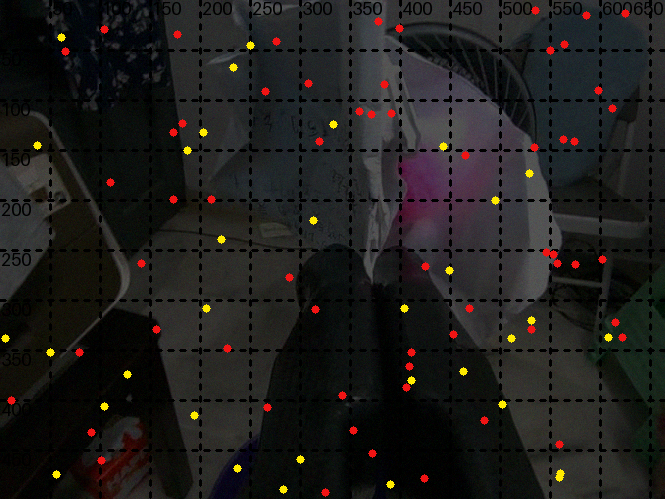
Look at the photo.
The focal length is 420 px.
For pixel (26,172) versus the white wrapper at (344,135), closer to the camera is the white wrapper at (344,135).
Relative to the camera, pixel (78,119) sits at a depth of 40.7 in.
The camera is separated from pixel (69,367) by 20.0 in.
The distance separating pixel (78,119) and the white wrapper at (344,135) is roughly 45.4 in.
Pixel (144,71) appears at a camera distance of 43.9 in.
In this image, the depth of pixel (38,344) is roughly 14.7 in.
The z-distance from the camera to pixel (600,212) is 38.1 in.
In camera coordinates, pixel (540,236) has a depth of 3.9 in.
